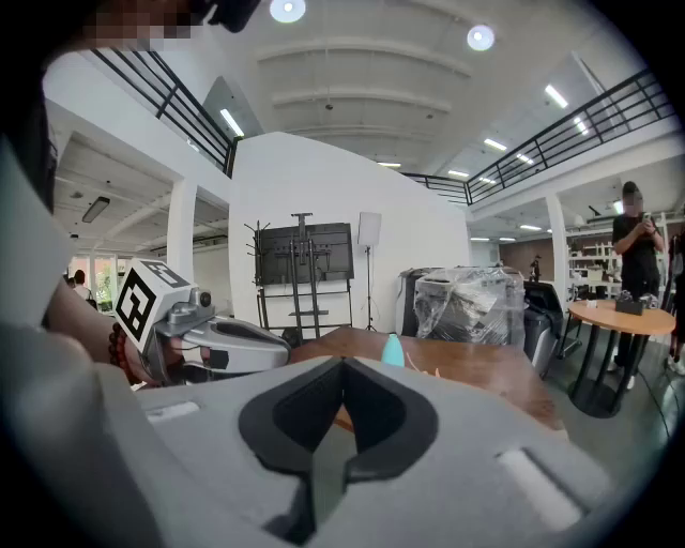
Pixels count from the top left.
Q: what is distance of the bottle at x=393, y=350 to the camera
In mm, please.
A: 477 mm.
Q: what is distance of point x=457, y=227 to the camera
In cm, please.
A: 222.8 cm.
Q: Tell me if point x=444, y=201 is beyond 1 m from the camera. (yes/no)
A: Yes.
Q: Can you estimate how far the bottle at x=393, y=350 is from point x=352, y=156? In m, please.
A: 2.561 m.
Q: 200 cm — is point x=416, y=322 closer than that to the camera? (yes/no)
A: Yes.
